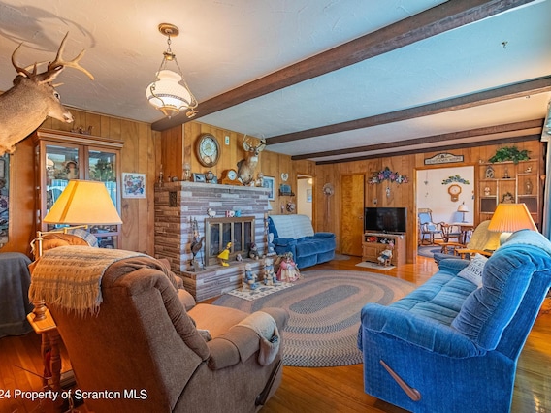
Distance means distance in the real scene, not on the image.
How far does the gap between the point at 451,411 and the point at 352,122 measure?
11.6ft

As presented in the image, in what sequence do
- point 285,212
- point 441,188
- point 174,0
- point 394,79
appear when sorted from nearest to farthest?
point 174,0
point 394,79
point 285,212
point 441,188

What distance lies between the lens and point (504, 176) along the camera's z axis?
16.4 ft

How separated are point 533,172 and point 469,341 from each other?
197 inches

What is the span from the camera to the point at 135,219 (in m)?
4.12

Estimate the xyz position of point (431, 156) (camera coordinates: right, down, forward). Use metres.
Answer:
(3.32, -1.06, 5.77)

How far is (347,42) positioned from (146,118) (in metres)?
3.09

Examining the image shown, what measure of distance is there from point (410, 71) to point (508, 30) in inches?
29.1

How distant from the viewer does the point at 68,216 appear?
178 cm

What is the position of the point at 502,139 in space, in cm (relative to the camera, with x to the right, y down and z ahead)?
(414, -123, 489)

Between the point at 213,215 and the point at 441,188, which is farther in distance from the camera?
the point at 441,188

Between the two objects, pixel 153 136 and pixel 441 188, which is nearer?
pixel 153 136

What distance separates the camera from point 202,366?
1.22 meters

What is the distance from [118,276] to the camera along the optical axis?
3.16 ft

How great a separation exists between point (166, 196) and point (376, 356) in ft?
11.3

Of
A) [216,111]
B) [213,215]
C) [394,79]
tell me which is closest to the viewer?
[394,79]

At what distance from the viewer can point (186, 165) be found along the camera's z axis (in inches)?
157

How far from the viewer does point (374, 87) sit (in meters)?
2.90

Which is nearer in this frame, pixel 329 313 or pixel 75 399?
pixel 75 399

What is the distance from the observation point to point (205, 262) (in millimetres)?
4106

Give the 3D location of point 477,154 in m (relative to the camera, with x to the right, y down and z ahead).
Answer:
(3.97, -1.01, 5.27)

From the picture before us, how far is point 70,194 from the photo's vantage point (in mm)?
1851

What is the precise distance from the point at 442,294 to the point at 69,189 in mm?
2921
